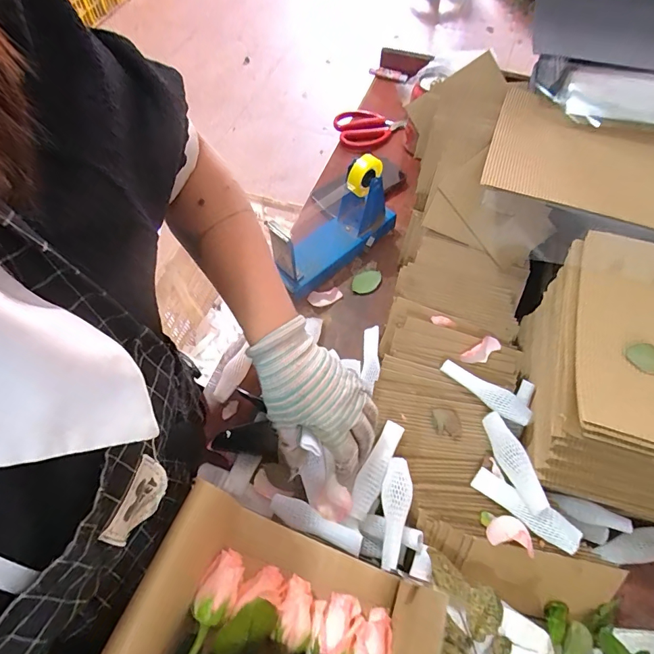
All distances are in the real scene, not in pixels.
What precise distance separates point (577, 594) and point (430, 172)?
50.0 centimetres

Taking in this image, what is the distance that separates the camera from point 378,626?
0.973 feet

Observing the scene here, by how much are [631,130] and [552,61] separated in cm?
13.1

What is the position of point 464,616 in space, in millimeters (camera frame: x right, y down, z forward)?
(112, 235, 332)

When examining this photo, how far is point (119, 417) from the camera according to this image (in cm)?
17.6

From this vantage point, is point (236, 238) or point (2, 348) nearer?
point (2, 348)

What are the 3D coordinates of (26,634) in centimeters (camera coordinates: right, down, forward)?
(-12.4, 12.6, 16.8)

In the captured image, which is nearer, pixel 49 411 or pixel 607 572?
pixel 49 411

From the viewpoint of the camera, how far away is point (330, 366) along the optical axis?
0.36 metres

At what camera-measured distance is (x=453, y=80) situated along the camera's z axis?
601 millimetres

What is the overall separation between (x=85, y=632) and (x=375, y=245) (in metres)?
0.52

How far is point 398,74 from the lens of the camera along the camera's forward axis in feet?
2.68

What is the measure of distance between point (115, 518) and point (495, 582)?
34.3cm

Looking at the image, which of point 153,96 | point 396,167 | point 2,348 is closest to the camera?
point 2,348

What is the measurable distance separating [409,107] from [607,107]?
10.43 inches

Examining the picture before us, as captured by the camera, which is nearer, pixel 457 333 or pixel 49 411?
pixel 49 411

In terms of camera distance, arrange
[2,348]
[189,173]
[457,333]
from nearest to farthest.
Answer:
[2,348] < [189,173] < [457,333]

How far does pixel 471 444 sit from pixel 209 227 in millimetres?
332

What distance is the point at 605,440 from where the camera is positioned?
32.6 centimetres

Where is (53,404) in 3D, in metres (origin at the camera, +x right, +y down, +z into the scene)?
(-0.107, 0.030, 0.159)

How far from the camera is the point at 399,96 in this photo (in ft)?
2.63

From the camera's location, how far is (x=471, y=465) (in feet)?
1.34

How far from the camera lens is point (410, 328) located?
1.575 ft
